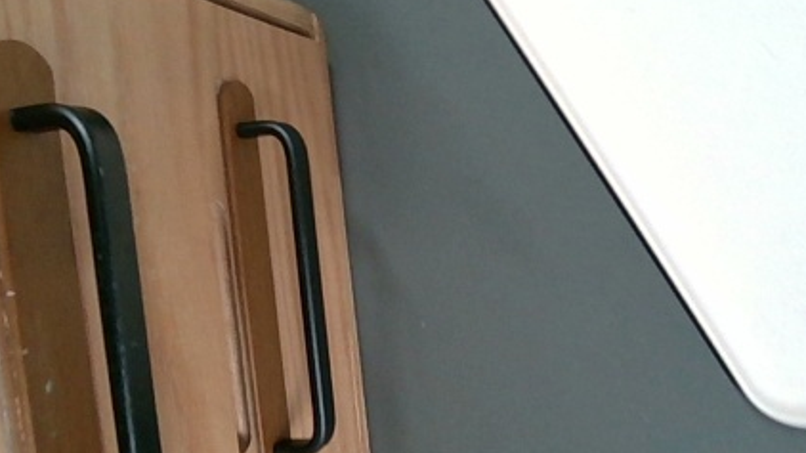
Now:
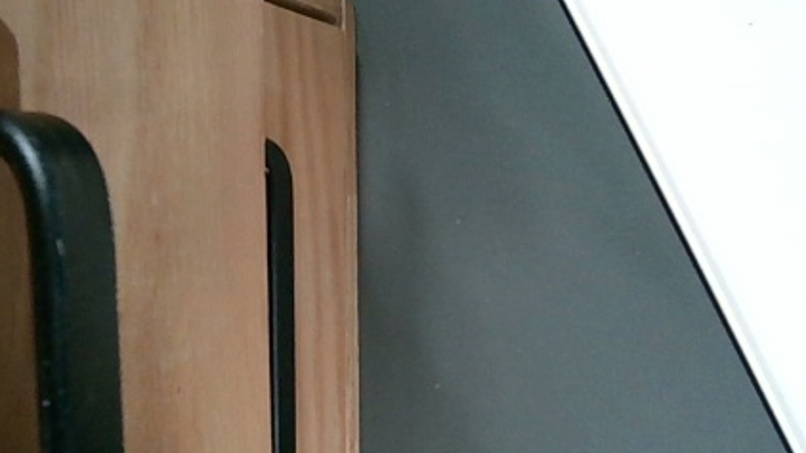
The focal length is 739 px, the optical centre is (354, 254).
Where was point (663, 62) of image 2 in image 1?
[571, 44]
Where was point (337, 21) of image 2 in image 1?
[312, 36]
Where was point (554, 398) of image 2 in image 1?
[518, 318]
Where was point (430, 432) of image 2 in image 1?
[421, 364]
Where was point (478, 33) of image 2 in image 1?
[426, 36]
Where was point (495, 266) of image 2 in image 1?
[460, 219]
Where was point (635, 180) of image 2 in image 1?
[560, 137]
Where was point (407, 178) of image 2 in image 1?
[381, 158]
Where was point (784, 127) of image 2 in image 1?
[664, 84]
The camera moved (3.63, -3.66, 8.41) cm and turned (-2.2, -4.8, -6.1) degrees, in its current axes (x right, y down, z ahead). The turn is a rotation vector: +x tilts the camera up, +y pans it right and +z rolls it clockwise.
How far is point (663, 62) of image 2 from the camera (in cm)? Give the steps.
Same point in image 1: (571, 44)
Lens distortion: small
With the camera's turn undone = (571, 44) rotated by (2.2, 4.8, 6.1) degrees = (667, 35)
Disparity in y = 35 - 62 = -27 px
Pixels from centre = 35 - 254 = -219 px
Depth = (focal length × move down - pixels from centre × move ahead) / disparity = (739 × (-3.66) - (-219) × 8.41) / (-27) = (-2704.74 - (-1841.79)) / (-27) = -862.95 / (-27) = 32.0 cm
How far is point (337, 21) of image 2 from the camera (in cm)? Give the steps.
Same point in image 1: (312, 36)
Lens distortion: small
With the camera's turn undone = (312, 36) rotated by (2.2, 4.8, 6.1) degrees = (399, 5)
Disparity in x = 399 - 337 = 62 px
Pixels from centre = 399 - 354 = 45 px
Depth = (focal length × move right - pixels from centre × move ahead) / disparity = (739 × 3.63 - 45 × 8.41) / 62 = (2682.57 - 378.45) / 62 = 2304.12 / 62 = 37.2 cm
